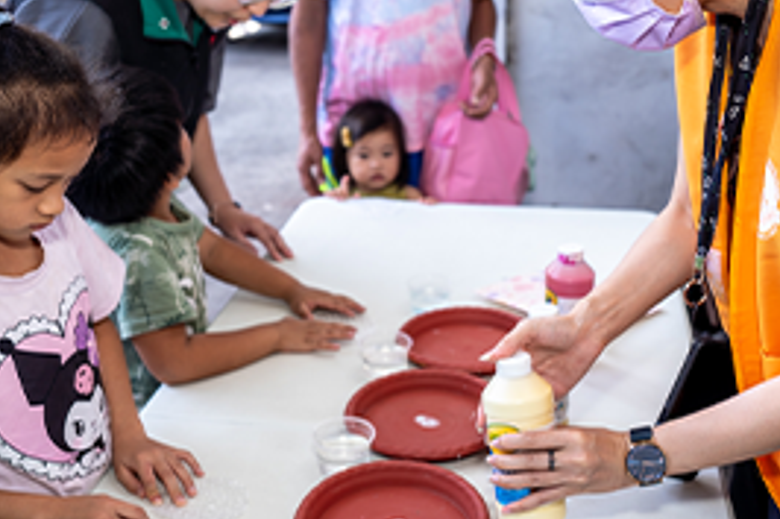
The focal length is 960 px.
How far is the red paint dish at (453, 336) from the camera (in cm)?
185.5
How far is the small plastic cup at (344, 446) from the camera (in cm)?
149.5
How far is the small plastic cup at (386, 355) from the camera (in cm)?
176.3
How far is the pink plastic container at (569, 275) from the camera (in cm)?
176.3
